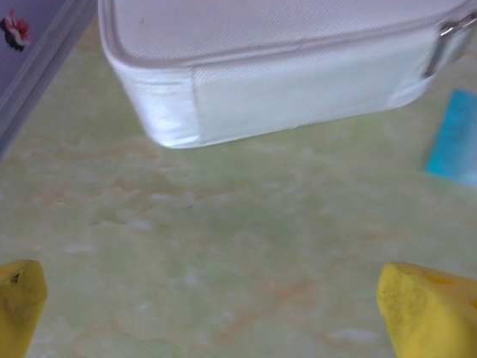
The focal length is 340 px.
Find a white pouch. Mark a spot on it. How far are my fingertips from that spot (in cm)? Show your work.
Where the fingertips would meet: at (210, 258), depth ≈ 9.5 cm
White pouch: at (275, 51), depth ≈ 20.0 cm
Forward = object depth - fingertip depth = 20.0 - 9.5 = 10.5 cm
Right of the fingertips ≈ 4.0 cm
Down from the fingertips ≈ -9.1 cm
Straight-line distance = √(forward² + right² + down²) = √(10.5² + 4.0² + (-9.1)²) = 14.5 cm
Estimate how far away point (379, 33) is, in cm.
20.0
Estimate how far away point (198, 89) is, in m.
0.212
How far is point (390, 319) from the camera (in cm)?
8.9
